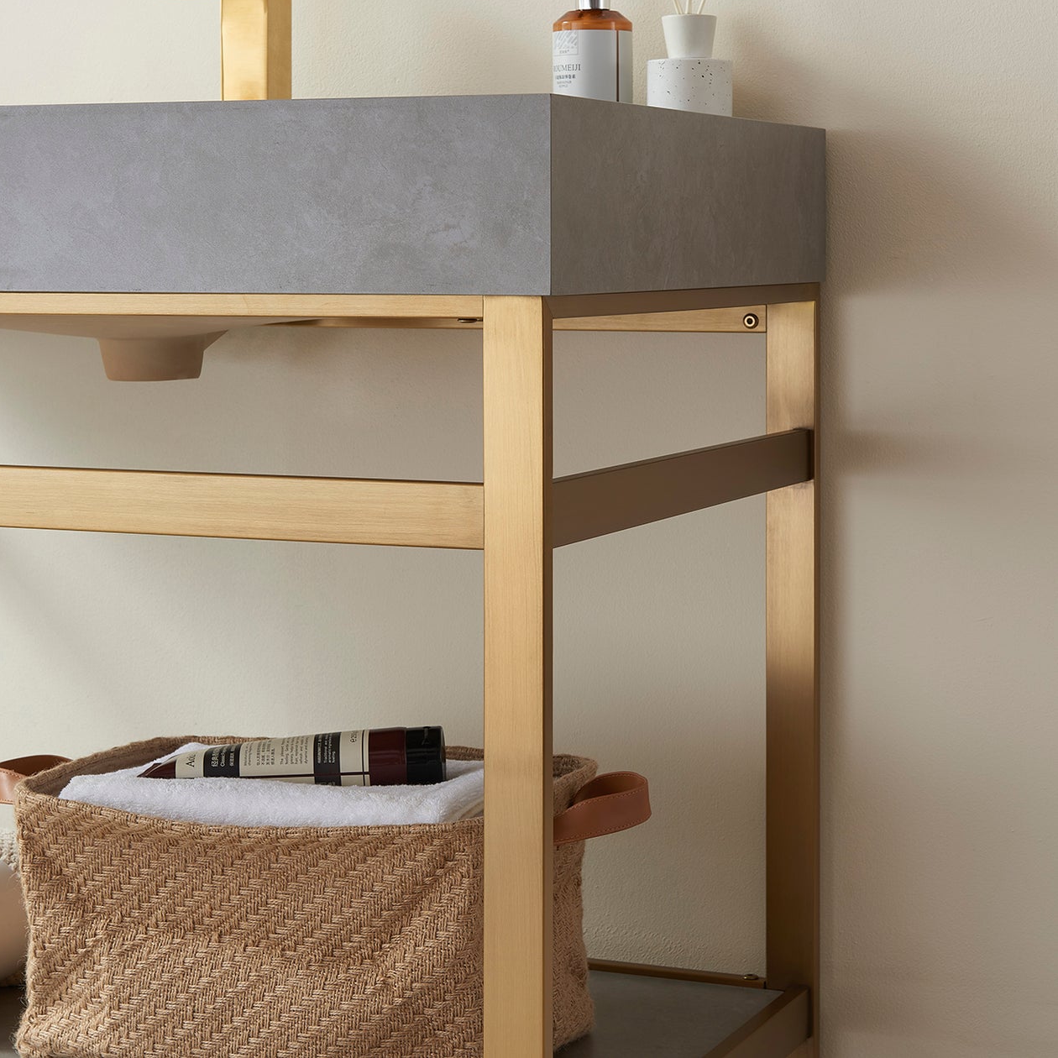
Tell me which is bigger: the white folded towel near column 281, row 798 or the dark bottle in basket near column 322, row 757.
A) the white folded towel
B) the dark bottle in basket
A
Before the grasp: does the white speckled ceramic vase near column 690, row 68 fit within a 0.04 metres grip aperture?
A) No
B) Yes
A
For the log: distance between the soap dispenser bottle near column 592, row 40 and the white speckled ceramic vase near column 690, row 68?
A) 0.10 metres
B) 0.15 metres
A
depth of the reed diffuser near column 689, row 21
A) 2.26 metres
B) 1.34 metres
A
